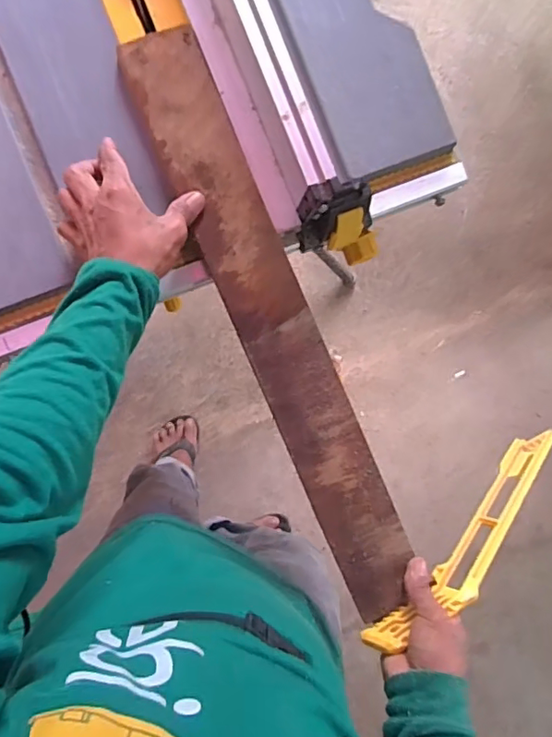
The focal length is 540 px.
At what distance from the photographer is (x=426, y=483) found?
4.435 ft

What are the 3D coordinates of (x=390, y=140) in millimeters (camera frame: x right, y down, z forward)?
(129, -257, 612)

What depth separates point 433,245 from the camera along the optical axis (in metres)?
1.49

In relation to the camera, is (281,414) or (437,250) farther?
(437,250)

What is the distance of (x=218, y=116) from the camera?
0.57 metres

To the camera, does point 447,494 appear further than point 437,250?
No

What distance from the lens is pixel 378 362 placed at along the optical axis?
144.9 cm

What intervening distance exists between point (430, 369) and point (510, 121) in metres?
0.76

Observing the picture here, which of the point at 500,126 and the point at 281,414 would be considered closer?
the point at 281,414

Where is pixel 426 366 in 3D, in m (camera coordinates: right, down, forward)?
(0.407, -0.006, 1.460)

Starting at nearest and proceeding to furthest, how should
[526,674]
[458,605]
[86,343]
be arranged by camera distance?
[86,343]
[458,605]
[526,674]

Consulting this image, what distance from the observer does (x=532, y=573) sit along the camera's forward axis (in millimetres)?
1344

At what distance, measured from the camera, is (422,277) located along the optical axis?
1489 millimetres

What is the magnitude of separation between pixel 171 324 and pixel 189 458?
0.35 meters

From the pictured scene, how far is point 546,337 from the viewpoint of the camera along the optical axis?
151.7 cm

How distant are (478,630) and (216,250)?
1226 millimetres

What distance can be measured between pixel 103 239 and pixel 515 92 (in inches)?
59.79

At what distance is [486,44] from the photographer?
1555 mm

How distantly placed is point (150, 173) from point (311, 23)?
0.25m

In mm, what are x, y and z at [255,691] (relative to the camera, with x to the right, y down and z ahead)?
(-12, 186, 313)

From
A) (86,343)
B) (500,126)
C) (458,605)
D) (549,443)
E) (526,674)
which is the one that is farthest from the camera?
(500,126)

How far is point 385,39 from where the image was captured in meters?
0.61
